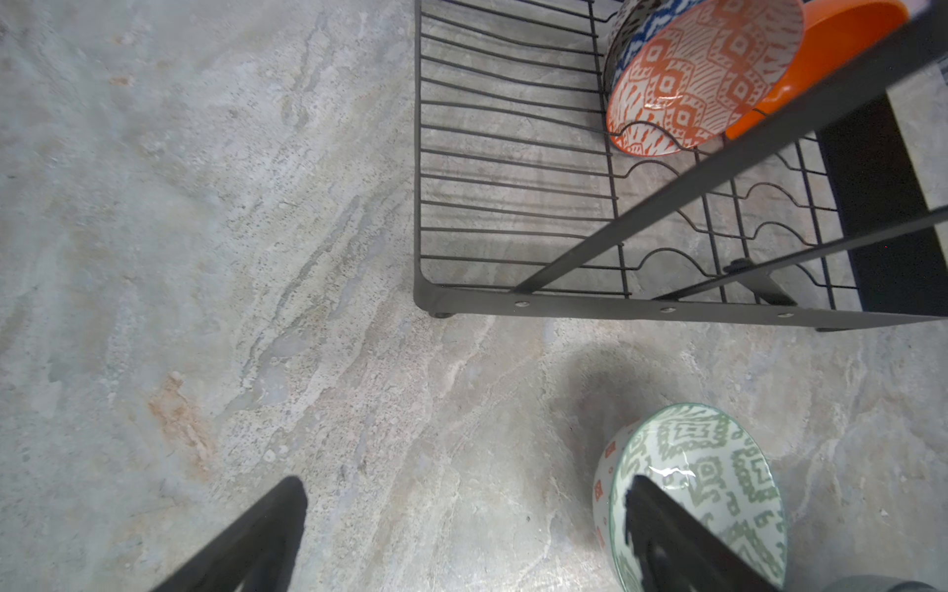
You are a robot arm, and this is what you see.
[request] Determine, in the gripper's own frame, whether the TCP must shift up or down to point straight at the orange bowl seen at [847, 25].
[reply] up
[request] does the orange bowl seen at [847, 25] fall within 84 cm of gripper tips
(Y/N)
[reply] Y
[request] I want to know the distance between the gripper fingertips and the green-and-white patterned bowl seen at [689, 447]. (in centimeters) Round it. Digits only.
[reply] 20
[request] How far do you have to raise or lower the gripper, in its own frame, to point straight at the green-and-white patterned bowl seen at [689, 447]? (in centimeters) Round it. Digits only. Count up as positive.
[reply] -10
